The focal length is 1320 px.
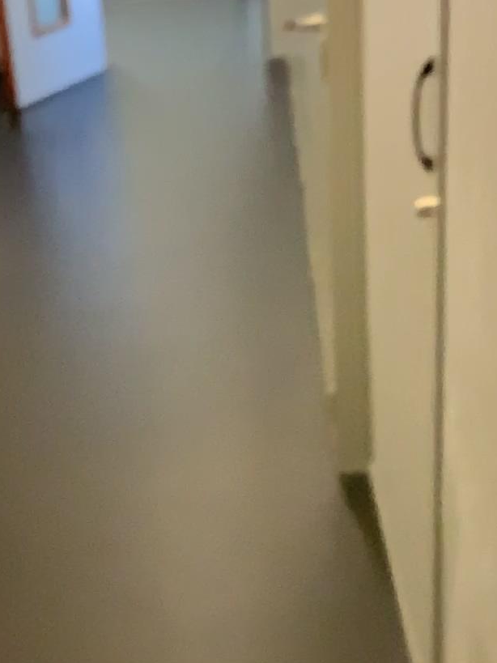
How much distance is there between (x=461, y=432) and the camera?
155 centimetres

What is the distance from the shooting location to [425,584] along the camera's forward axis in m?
1.86

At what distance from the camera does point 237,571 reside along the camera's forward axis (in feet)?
8.96

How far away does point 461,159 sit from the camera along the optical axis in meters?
1.45

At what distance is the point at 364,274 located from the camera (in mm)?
2870

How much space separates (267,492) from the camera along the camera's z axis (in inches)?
119

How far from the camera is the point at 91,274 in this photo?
445 centimetres

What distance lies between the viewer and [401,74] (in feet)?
7.83

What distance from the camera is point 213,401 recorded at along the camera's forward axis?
348 centimetres
